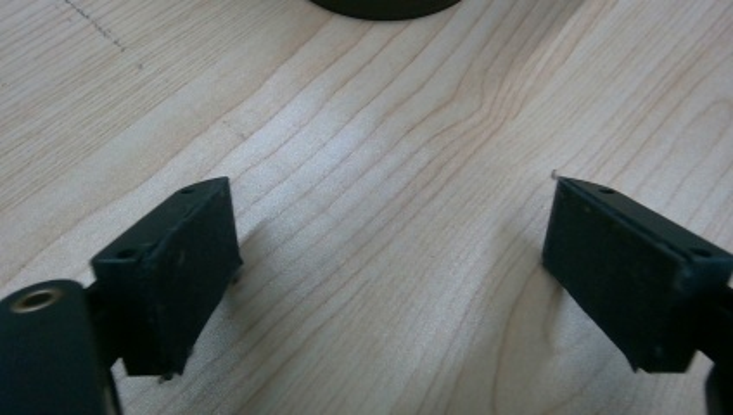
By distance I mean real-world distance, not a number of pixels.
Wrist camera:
Between the point at x=56, y=21 and the point at x=659, y=246, what's the distance? A rough figure will do.
about 190 millimetres
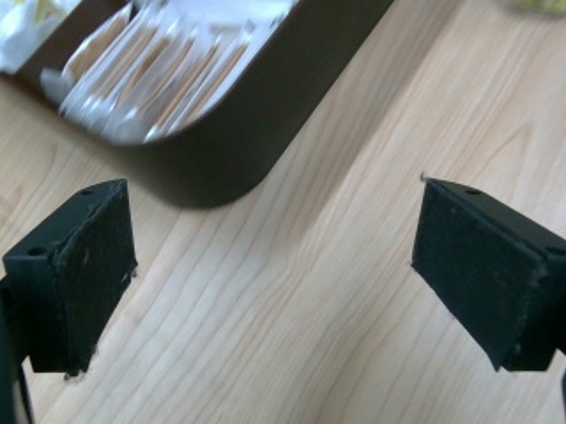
Between the point at x=195, y=271 and the point at x=29, y=89, what's the distance? A rough figure will do.
about 118 millimetres
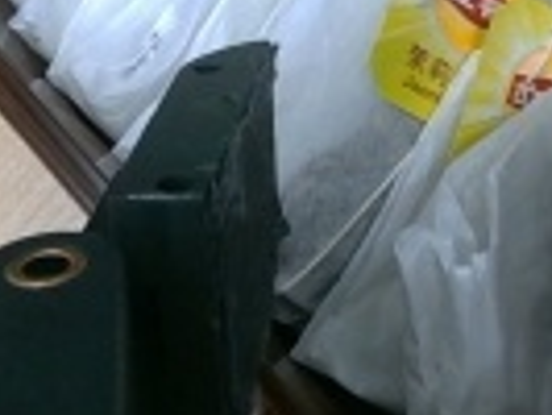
Between the point at x=483, y=209 and the point at x=76, y=51, what's the distance? A rough figure will do.
about 63 millimetres
